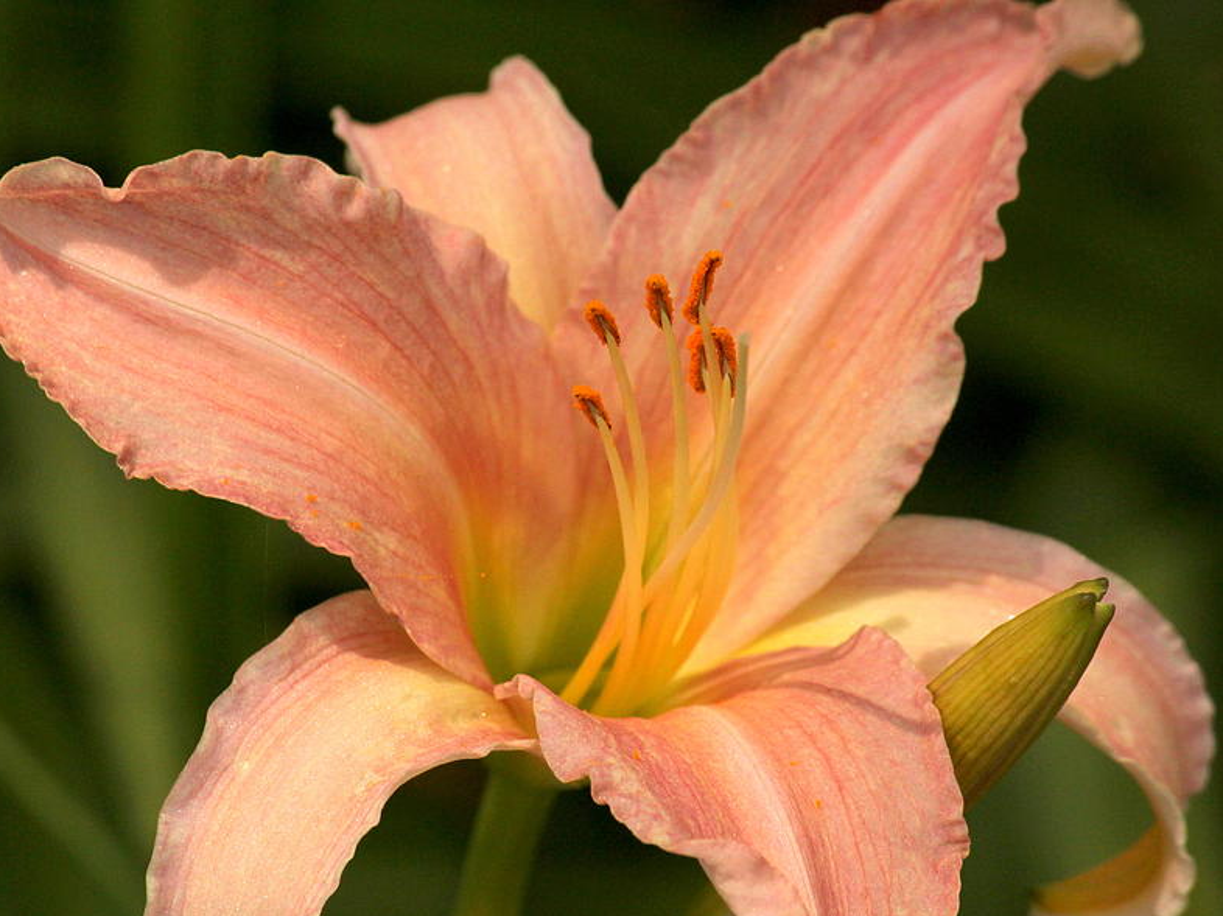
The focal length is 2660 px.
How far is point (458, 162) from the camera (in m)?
0.318
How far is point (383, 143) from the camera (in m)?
0.319
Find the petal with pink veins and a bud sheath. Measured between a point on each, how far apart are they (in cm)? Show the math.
Petal with pink veins: pixel (288, 363), depth ≈ 27.1 cm
Bud sheath: pixel (1016, 683), depth ≈ 26.4 cm
Offset across the image ≈ 8.0 cm
Depth offset = 27.1 − 26.4 = 0.7 cm
Straight-line distance = √(offset across the image² + depth offset²) = √(8.0² + 0.7²) = 8.0 cm
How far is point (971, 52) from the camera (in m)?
0.308
